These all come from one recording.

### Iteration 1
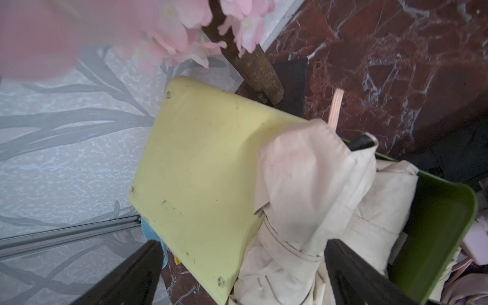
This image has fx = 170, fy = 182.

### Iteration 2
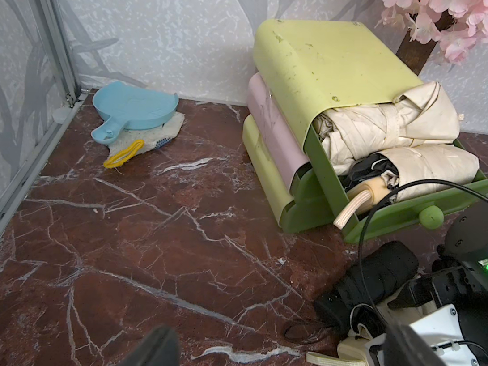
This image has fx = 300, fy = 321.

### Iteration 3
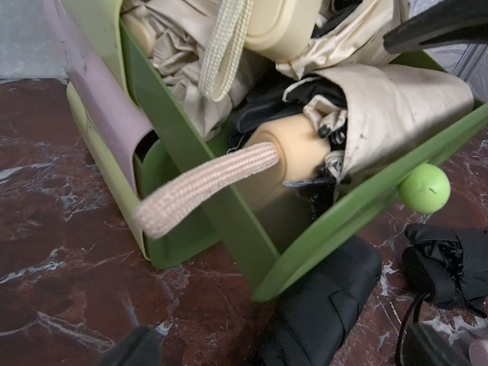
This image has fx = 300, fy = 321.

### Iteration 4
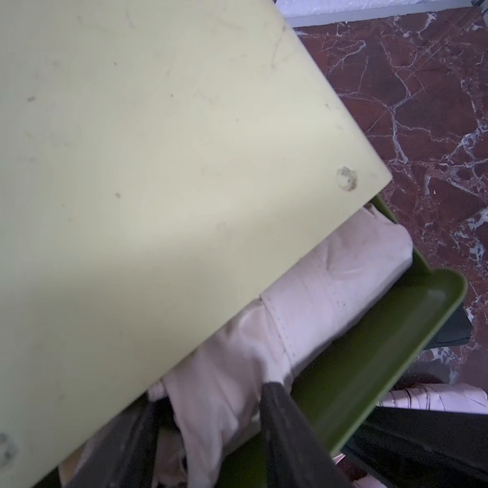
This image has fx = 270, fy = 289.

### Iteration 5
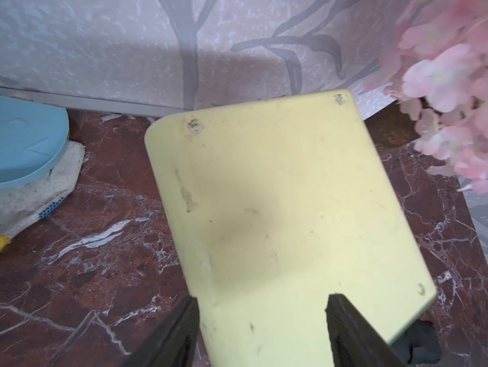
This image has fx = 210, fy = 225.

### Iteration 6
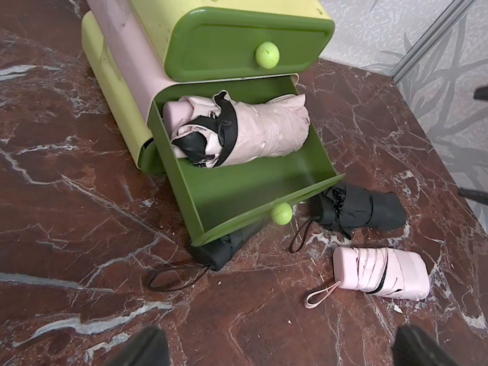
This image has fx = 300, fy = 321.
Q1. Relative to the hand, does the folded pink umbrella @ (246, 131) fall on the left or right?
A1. left

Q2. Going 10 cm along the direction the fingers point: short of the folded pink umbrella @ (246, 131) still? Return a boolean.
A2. True

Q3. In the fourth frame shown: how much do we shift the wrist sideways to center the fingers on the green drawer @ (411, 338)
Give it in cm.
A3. right 8

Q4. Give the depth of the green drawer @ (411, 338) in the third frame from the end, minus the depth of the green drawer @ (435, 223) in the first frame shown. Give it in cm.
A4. -3

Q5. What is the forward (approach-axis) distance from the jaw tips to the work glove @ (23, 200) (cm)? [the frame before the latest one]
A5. 17

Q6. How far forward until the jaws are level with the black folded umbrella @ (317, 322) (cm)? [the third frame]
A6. 9

